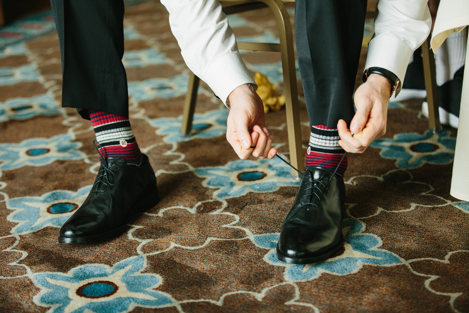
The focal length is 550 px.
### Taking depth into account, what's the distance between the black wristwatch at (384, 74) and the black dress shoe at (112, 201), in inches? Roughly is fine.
I get 21in.

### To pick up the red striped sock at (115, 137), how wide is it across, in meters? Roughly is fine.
That'd be about 0.08m.

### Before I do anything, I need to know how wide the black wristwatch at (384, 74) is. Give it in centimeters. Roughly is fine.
Approximately 5cm.

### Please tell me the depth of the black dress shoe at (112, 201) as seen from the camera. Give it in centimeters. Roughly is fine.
I'd say 105cm.

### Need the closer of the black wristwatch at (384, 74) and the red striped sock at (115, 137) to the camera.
The black wristwatch is closer to the camera.

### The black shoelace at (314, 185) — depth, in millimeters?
About 994mm from the camera.

